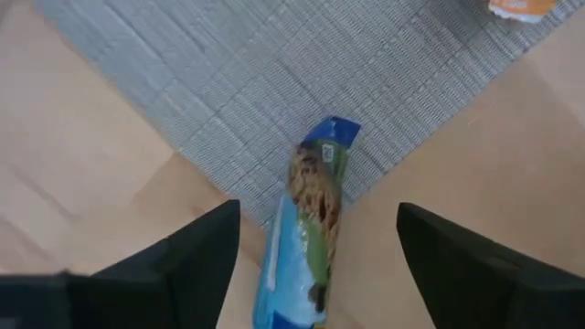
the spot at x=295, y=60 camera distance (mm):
133
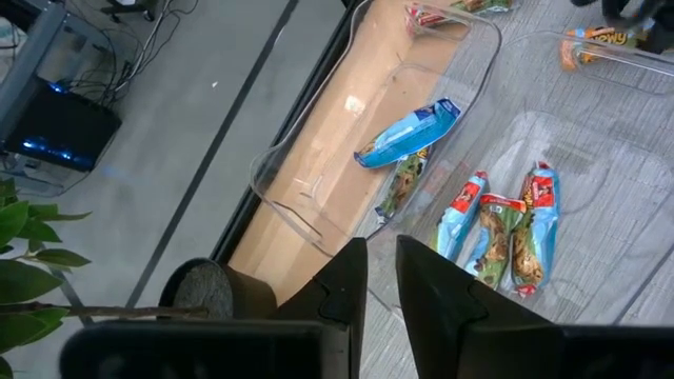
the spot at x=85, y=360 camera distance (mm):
36
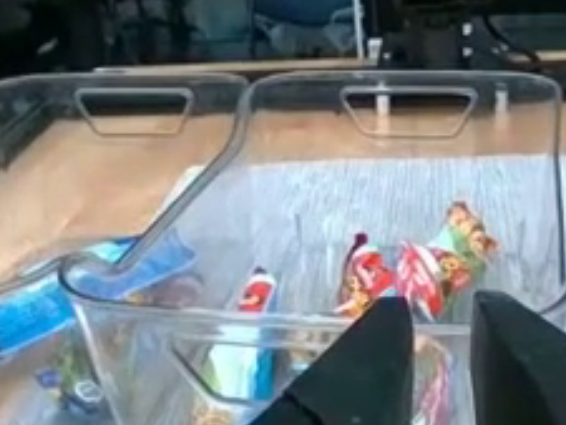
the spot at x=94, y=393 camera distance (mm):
359
